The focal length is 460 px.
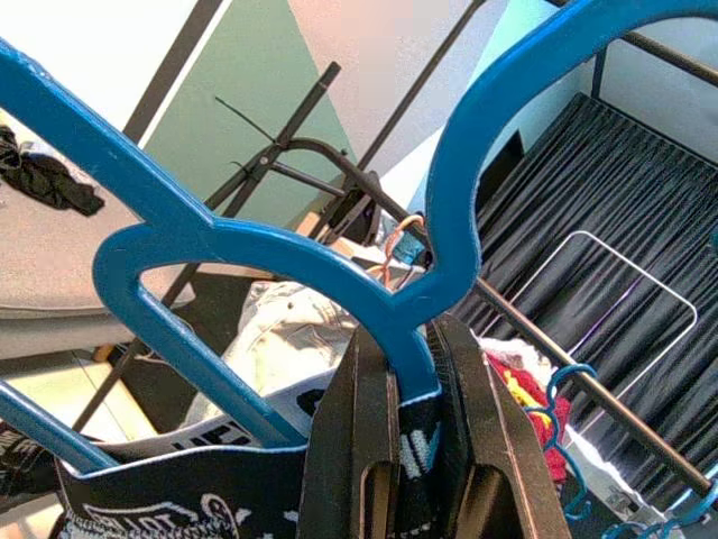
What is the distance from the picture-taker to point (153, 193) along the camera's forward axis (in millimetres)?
70

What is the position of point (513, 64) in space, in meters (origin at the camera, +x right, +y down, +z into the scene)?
(0.021, -0.027, 0.062)

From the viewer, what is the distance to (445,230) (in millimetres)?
68

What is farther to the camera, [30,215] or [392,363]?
[30,215]

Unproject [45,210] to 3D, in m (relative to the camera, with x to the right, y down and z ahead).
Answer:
(-0.725, -0.120, 1.036)

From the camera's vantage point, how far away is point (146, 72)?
101.5 centimetres

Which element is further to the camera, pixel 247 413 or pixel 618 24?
pixel 247 413

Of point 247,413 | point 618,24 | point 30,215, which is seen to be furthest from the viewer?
point 30,215

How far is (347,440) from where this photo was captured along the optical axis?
68 millimetres

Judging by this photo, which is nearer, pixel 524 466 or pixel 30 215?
pixel 524 466

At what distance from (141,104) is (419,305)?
46.18 inches

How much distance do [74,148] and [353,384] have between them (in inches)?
2.23

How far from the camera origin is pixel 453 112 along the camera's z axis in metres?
0.065

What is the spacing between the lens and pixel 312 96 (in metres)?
0.651

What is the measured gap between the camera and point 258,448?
0.327ft

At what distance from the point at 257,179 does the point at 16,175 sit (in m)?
0.627

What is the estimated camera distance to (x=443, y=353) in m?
0.080

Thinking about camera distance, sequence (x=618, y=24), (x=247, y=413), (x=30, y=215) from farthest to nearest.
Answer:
(x=30, y=215) > (x=247, y=413) > (x=618, y=24)

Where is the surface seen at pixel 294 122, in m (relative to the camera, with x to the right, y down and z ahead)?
(-0.095, -0.206, 0.668)

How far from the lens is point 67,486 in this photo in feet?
0.469

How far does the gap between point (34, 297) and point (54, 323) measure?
6.0cm

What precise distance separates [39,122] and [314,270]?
1.81 inches

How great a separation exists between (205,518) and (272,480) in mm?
33
